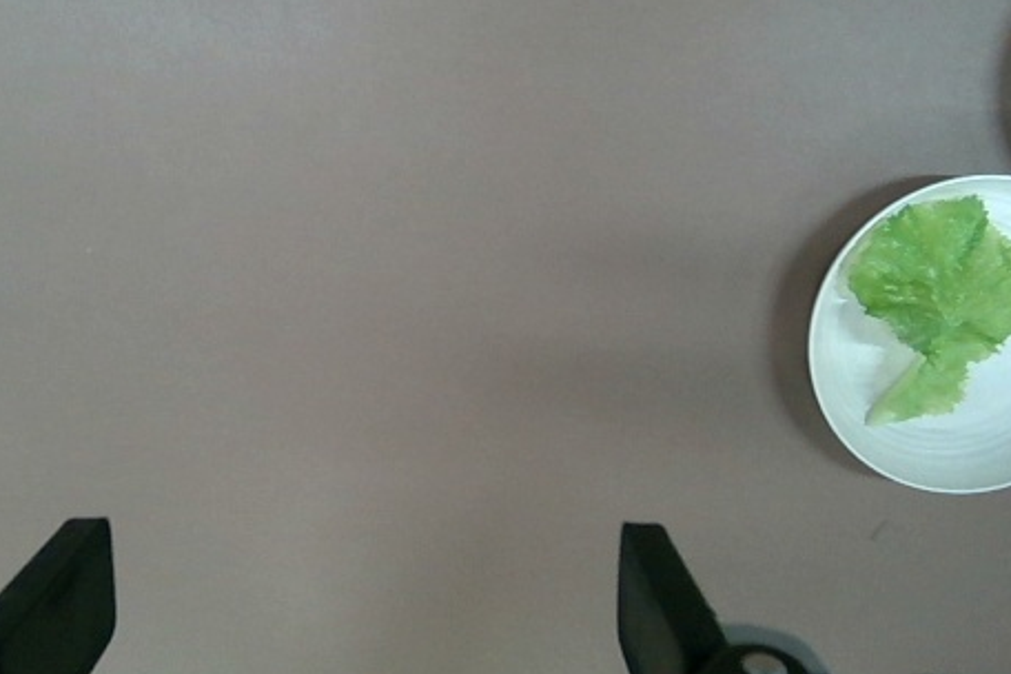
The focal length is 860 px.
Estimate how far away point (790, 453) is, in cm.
62.9
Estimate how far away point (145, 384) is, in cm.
63.3
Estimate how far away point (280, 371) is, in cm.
62.9
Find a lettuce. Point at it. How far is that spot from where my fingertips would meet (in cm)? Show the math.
Where the fingertips would meet: at (365, 571), depth ≈ 16.4 cm
Lettuce: at (936, 271), depth ≈ 58.7 cm
Forward = object depth - fingertip depth = 58.7 - 16.4 = 42.3 cm
Right of the fingertips ≈ 36.6 cm
Down from the fingertips ≈ -4.5 cm
Straight-line distance = √(forward² + right² + down²) = √(42.3² + 36.6² + (-4.5)²) = 56.1 cm
